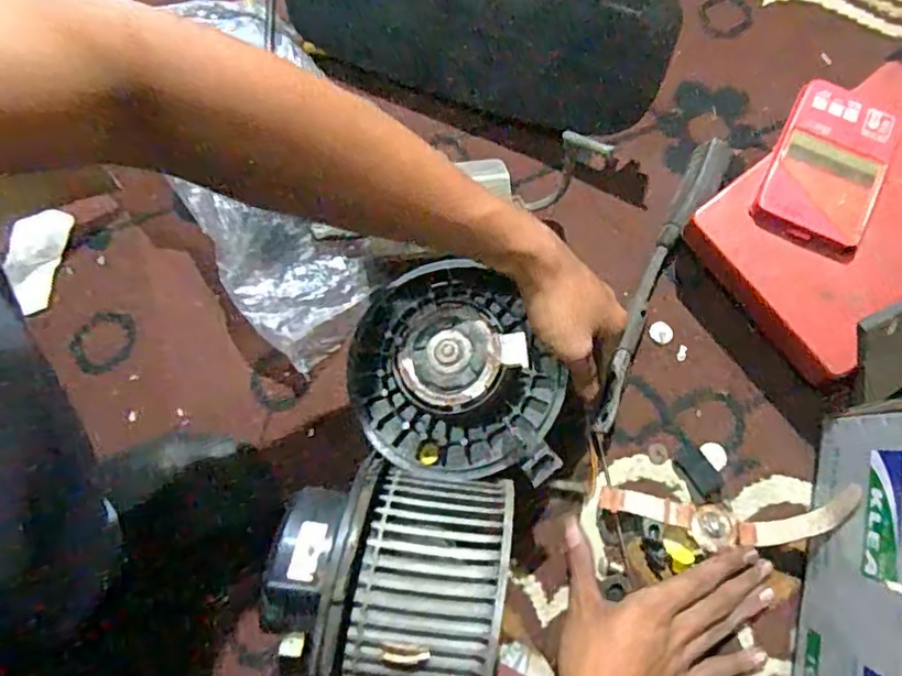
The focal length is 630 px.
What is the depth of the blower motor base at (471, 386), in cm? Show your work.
Edges: (457, 261), (457, 478)
Physical size: about 15.1 cm
Size in the image = 478 - 261 = 217 px
Depth = focal length * physical size / size in the image = 630 * 15.1 / 217 = 43.8 cm
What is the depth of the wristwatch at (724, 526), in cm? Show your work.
Edges: (593, 504), (859, 506)
Physical size: about 20.7 cm
Size in the image = sqrt((859 - 593)^2 + (506 - 504)^2) = 266 px
Depth = focal length * physical size / size in the image = 630 * 20.7 / 266 = 49.0 cm
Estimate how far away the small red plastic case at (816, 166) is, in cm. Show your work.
Edges: (857, 90), (802, 238)
Physical size: about 12.8 cm
Size in the image = sqrt((857 - 802)^2 + (238 - 90)^2) = 158 px
Depth = focal length * physical size / size in the image = 630 * 12.8 / 158 = 51.0 cm
